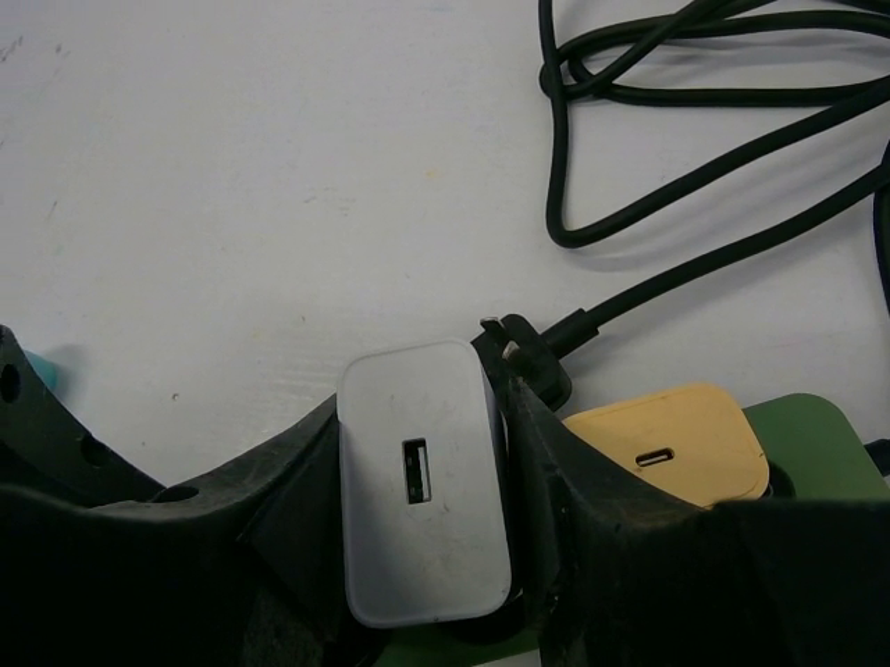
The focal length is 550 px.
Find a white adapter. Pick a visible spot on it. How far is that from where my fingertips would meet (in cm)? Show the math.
Where the fingertips would meet: at (436, 398), depth ≈ 14.9 cm
White adapter: at (424, 534), depth ≈ 10.6 cm
Forward = object depth − fingertip depth = 10.6 − 14.9 = -4.3 cm
Right of the fingertips ≈ -0.1 cm
Down from the fingertips ≈ 2.1 cm
Total distance = √(forward² + right² + down²) = √((-4.3)² + (-0.1)² + 2.1²) = 4.8 cm
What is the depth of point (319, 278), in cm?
22.6
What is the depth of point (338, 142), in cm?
25.3
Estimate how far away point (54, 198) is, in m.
0.28
